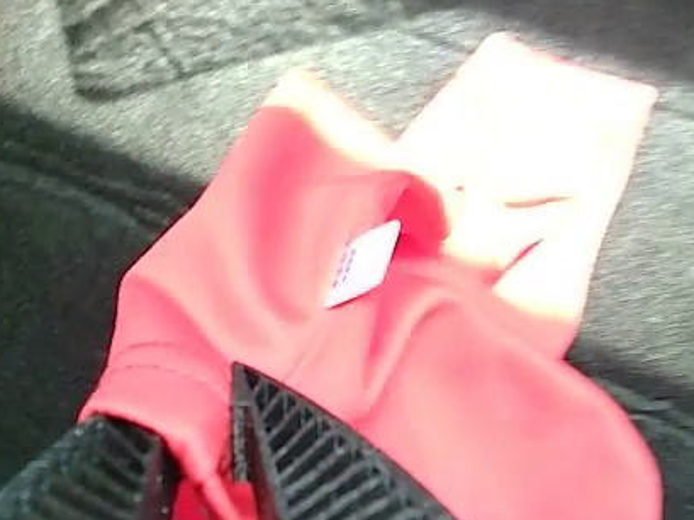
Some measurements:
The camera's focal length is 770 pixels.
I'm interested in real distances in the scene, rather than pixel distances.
[request] how far is it the point at (669, 262) to the point at (628, 194)
[reply] Around 0.023 m
[request] From the camera's point of view, is the point at (671, 340) more than 0.6 m away?
[reply] No
[request] What is the distance between the camera and the point at (372, 9)?
[reply] Around 0.247 m
[request] Find the depth of the point at (68, 361).
[reply] Around 0.252 m
[request] Report the depth value at the point at (143, 104).
[reply] Around 0.253 m
[request] How far off is the point at (669, 262) from whoever took this picture?
[reply] Around 0.237 m
